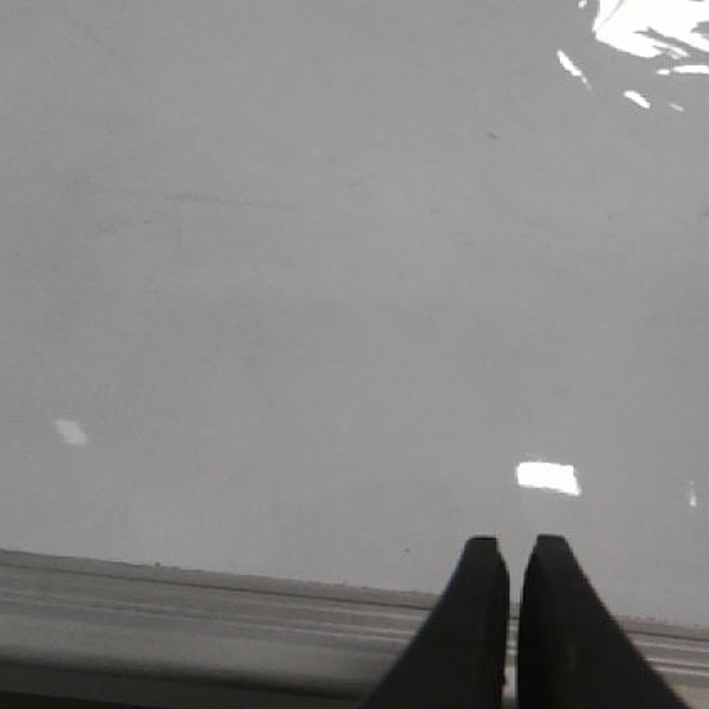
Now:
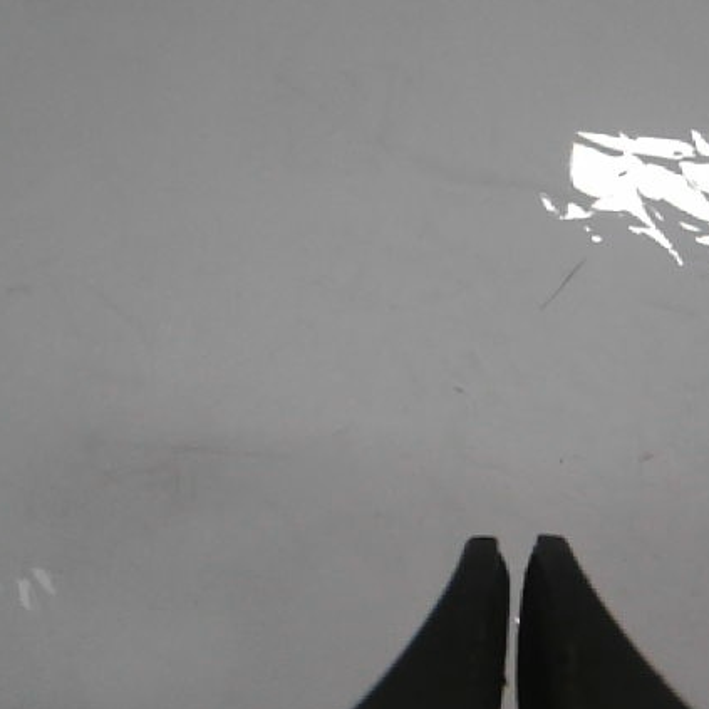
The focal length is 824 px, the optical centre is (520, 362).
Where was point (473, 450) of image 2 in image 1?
[510, 203]
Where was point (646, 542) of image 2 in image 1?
[704, 307]
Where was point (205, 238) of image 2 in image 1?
out of view
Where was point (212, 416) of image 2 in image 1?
[211, 160]
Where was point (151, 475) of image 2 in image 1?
[148, 226]
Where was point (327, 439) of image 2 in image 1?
[344, 189]
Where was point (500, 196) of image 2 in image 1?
out of view
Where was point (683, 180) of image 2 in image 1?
out of view
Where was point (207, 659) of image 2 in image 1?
[223, 425]
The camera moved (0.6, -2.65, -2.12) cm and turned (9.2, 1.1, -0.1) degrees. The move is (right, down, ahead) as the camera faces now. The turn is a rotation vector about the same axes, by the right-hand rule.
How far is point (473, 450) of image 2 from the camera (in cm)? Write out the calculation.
Same point in image 1: (510, 203)
Lens distortion: small
Without the rotation = (510, 203) rotated by (-9.2, -1.1, 0.1) degrees = (495, 337)
Shift in y = 337 - 450 = -113 px
Pixels from centre = 337 - 362 = -25 px
Depth = (focal length · move down - pixels from centre · move ahead) / shift = (824 · (-2.65) - (-25) · (-2.12)) / (-113) = (-2183.6 - 53) / (-113) = -2236.6 / (-113) = 19.8 cm
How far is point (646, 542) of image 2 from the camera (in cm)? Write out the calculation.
Same point in image 1: (704, 307)
Lens distortion: small
Without the rotation = (704, 307) rotated by (-9.2, -1.1, 0.1) degrees = (688, 440)
Shift in y = 440 - 542 = -102 px
Pixels from centre = 440 - 362 = 78 px
Depth = (focal length · move down - pixels from centre · move ahead) / shift = (824 · (-2.65) - 78 · (-2.12)) / (-102) = (-2183.6 - (-165.36)) / (-102) = -2018.24 / (-102) = 19.8 cm
